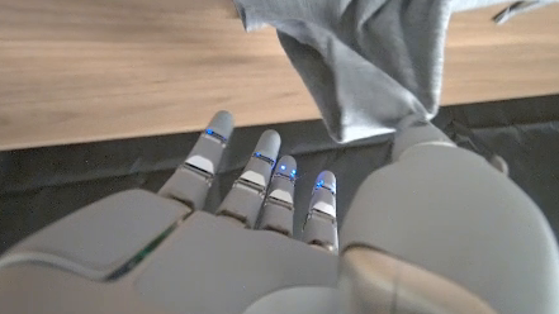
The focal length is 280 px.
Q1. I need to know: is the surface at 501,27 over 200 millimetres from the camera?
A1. yep

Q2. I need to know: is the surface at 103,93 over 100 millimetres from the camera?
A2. yep

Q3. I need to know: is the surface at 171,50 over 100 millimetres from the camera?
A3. yep

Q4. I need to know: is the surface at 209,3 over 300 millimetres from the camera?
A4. nope

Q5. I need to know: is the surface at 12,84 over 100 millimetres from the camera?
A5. yep

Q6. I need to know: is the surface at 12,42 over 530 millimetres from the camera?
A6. nope

